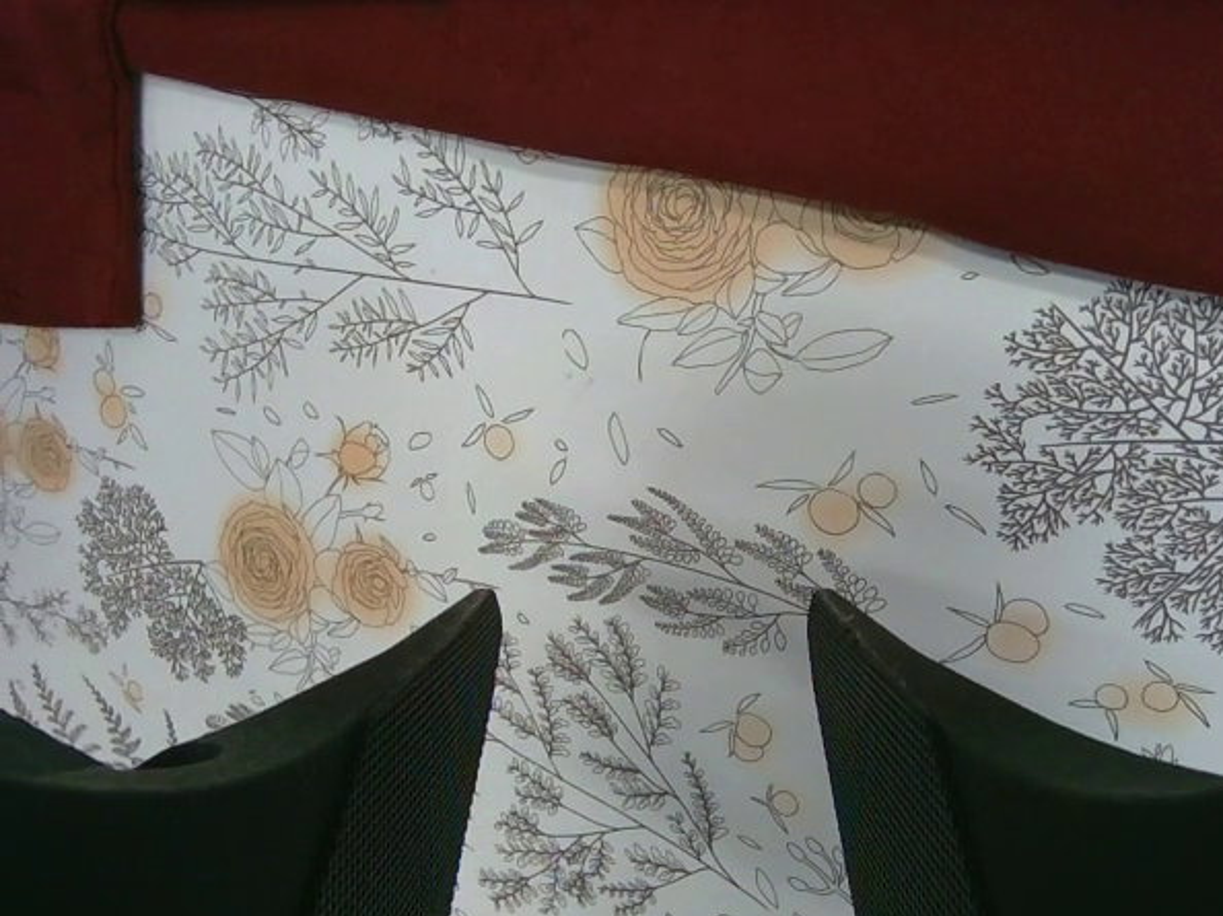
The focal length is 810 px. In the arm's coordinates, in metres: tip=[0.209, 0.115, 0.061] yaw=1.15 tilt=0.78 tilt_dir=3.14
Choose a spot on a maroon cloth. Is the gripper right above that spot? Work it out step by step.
Maroon cloth: at (1133, 138)
Spot straight below the gripper: (733, 549)
Offset right in the image ≈ 0.077 m
Offset up in the image ≈ 0.086 m
Image right, in the arm's axes = (cos(yaw), sin(yaw)) = (cos(1.15), sin(1.15)) = (0.408, 0.913)
Image up, in the arm's axes = (-sin(yaw), cos(yaw)) = (-0.913, 0.408)
Move = offset right × image right + offset up × image up = 0.077 × (0.408, 0.913) + 0.086 × (-0.913, 0.408) = (-0.047, 0.105) m
Goal = tip + move = (0.209, 0.115) + (-0.047, 0.105) = (0.162, 0.220) m
Length of the move = √((-0.047)² + 0.105²) = 0.115 m
Lined up (within 0.02 m)? 0.115 ≥ 0.02, so no
